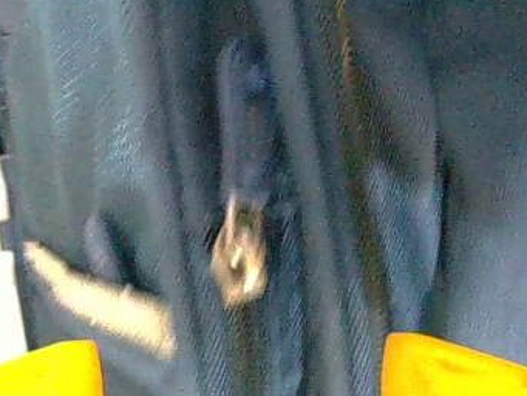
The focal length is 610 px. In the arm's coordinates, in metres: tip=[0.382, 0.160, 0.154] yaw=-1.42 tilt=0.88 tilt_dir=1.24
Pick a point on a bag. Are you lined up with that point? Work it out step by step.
Bag: pixel (373, 30)
Going straight down, the gripper lands at: (463, 267)
Error right in the image ≈ -0.013 m
Error up in the image ≈ 0.056 m
Image right, in the arm's axes = (cos(yaw), sin(yaw)) = (cos(-1.42), sin(-1.42)) = (0.150, -0.989)
Image up, in the arm's axes = (-sin(yaw), cos(yaw)) = (0.989, 0.150)
Move = error right × image right + error up × image up = -0.013 × (0.150, -0.989) + 0.056 × (0.989, 0.150) = (0.053, 0.021) m
Target = tip + move = (0.382, 0.160) + (0.053, 0.021) = (0.435, 0.181) m
Length of the move = √(0.053² + 0.021²) = 0.057 m
Lined up (within 0.02 m)? 0.057 ≥ 0.02, so no
